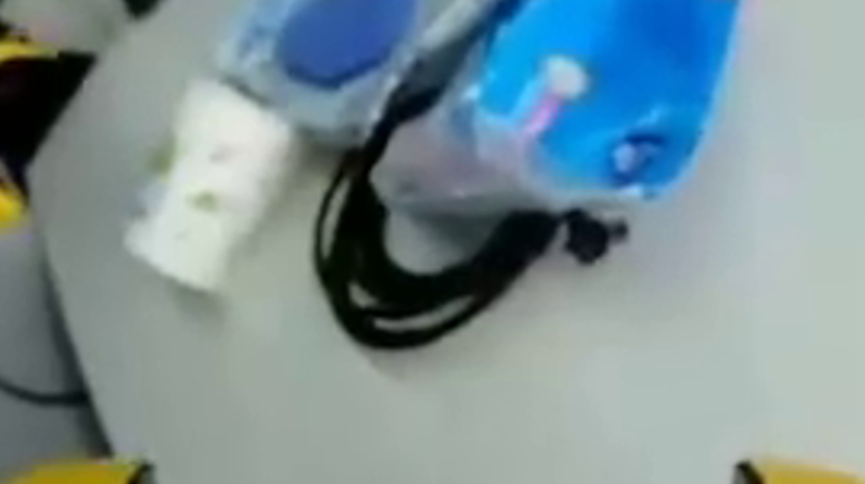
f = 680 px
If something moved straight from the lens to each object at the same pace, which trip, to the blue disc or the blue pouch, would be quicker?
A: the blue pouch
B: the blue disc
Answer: A
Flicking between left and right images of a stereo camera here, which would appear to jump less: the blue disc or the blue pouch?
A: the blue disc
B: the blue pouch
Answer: A
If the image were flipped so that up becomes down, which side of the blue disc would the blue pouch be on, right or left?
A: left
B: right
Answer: B
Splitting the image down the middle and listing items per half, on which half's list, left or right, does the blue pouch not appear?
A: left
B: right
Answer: A
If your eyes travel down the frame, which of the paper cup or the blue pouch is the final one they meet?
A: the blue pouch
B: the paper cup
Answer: B
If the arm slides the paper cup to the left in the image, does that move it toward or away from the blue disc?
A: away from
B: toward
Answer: A
